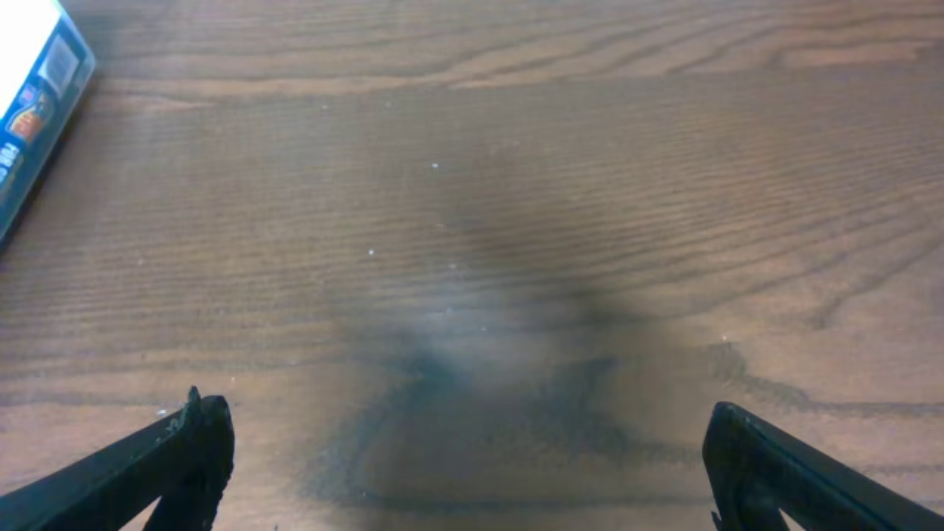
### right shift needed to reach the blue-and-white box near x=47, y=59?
No.

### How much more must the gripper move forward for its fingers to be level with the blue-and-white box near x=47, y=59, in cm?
20.3 cm.

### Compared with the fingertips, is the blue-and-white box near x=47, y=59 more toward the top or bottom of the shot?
Top.

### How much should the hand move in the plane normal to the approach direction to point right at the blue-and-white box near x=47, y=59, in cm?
Left 22.7 cm, up 6.5 cm.

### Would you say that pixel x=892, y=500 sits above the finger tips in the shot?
No.

